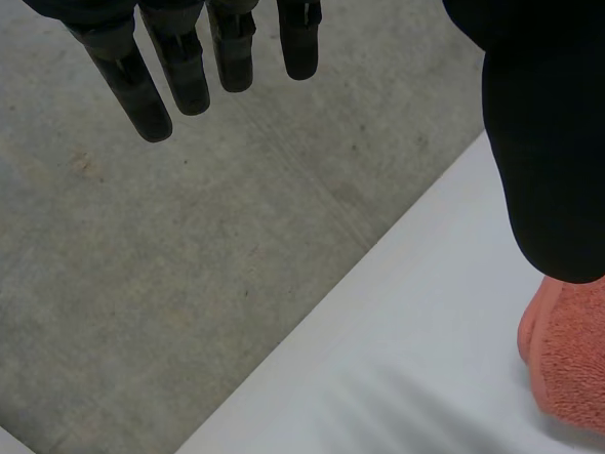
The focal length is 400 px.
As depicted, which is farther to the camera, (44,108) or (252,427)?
(44,108)

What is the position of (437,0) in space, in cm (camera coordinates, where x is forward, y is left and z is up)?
(76.4, -25.9, 43.5)

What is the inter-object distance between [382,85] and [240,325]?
1.603 ft

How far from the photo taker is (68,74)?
0.587m

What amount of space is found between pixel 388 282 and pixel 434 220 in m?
0.130

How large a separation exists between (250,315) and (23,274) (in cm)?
32.9

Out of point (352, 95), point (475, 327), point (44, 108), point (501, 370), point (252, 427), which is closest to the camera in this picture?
point (501, 370)

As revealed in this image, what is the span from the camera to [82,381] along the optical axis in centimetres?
58.6

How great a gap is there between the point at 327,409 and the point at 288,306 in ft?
0.890

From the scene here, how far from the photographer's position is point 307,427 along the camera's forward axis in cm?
41.1

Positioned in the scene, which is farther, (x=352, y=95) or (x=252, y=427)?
(x=352, y=95)

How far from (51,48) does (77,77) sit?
5.0 centimetres

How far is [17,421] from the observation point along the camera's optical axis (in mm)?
564

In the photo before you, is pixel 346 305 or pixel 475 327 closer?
pixel 475 327

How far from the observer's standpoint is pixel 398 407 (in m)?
0.341

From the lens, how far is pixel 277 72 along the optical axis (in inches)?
26.49

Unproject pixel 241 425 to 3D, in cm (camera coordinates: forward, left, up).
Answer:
(52.4, 8.0, -26.1)

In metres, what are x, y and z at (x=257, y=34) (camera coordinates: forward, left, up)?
(0.665, 0.073, 0.318)

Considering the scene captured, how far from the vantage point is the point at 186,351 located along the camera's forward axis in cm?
62.7

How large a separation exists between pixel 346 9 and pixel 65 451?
83.2 cm

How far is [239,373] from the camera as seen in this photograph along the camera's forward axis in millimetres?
648

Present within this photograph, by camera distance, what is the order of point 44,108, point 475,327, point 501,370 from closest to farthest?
point 501,370, point 475,327, point 44,108

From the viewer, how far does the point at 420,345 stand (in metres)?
0.384
